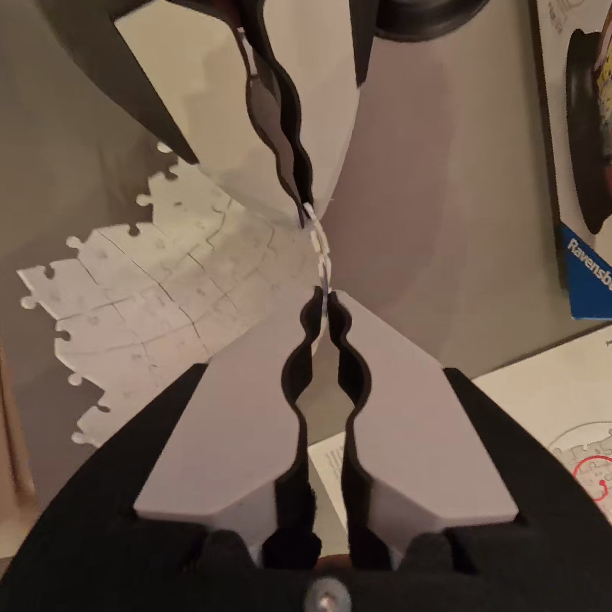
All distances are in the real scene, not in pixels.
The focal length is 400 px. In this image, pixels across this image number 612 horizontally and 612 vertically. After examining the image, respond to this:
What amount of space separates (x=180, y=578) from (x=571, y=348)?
214 millimetres

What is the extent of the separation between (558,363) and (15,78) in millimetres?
343

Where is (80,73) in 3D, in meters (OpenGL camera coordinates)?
(-0.125, 0.129, -0.242)

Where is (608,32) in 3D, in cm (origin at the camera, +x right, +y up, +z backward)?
(11.5, 10.2, -15.2)

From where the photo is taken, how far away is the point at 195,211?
0.210 metres

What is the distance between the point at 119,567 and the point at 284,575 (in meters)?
0.024

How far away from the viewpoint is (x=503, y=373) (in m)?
0.205

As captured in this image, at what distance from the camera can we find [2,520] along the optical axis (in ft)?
0.962

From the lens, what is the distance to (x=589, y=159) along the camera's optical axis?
0.545 feet

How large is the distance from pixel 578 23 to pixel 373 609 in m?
0.218

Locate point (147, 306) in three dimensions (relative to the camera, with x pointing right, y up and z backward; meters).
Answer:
(-0.076, -0.002, -0.199)

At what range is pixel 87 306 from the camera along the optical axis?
0.618 ft

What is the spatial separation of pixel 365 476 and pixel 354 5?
130 mm

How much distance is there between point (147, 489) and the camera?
0.067 m

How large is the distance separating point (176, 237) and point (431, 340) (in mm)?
145

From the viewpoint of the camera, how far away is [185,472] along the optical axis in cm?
6.9

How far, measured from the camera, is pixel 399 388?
8.7 cm

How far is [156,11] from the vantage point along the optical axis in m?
0.107
